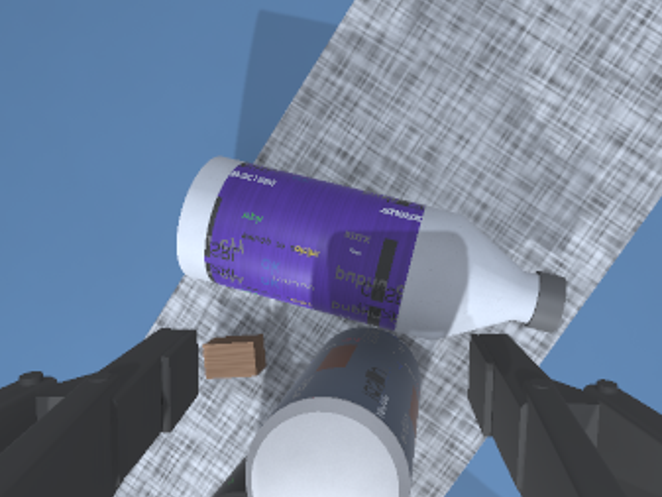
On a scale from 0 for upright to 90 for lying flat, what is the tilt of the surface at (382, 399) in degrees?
0
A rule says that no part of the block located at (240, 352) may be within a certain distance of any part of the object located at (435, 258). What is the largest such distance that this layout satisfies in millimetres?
35
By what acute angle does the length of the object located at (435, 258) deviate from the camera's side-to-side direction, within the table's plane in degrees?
13
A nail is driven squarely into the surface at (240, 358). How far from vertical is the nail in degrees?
0
